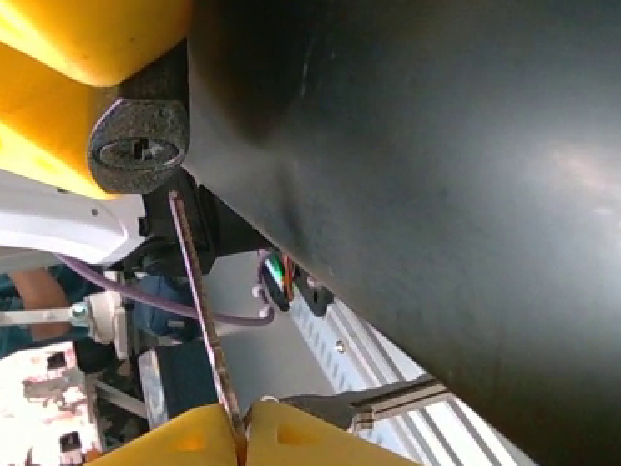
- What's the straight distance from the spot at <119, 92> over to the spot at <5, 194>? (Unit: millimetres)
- ~346 millimetres
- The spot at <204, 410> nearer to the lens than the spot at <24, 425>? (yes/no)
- yes
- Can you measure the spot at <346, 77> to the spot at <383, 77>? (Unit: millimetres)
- 7 millimetres
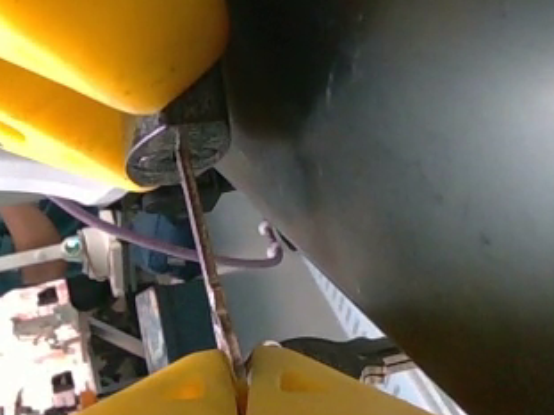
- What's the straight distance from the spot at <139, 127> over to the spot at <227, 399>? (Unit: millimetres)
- ~32 millimetres
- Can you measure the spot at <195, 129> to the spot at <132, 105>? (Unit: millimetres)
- 10 millimetres
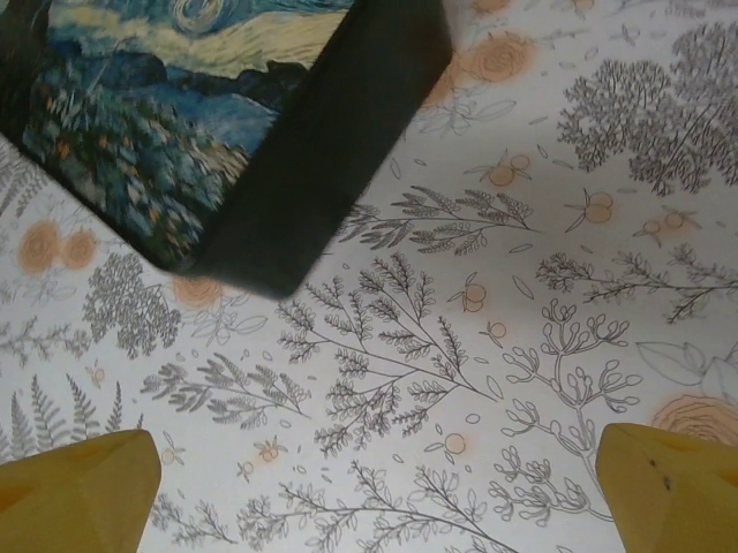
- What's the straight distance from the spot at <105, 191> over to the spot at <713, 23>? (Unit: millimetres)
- ~282 millimetres
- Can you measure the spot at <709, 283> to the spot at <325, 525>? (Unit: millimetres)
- 201 millimetres
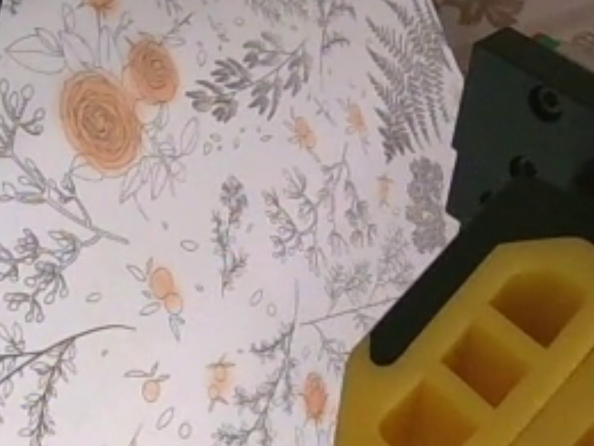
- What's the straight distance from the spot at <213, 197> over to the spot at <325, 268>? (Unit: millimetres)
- ~85 millimetres
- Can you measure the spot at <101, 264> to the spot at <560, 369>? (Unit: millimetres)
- 235 millimetres
